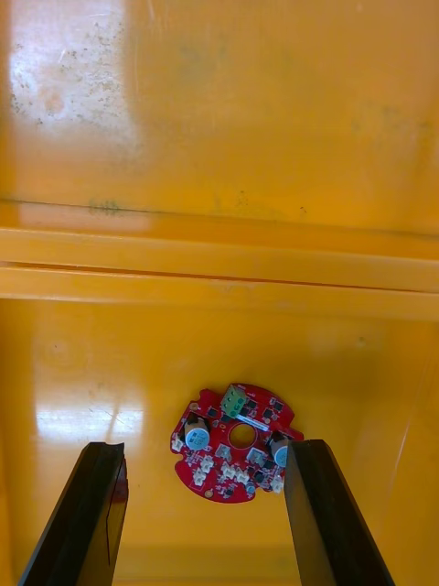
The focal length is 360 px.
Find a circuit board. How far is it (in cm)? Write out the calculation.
Pixel: (219, 469)
Edges: (211, 499), (258, 387)
Apparent size = √((258 - 211)² + (499 - 387)²) = 121 px
True size ≈ 9.1 cm
Distance from the camera = focal length × true size / apparent size = 360 × 9.1 / 121 = 27.1 cm
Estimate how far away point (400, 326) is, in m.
0.244
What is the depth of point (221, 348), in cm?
24.2
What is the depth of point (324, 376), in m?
0.252
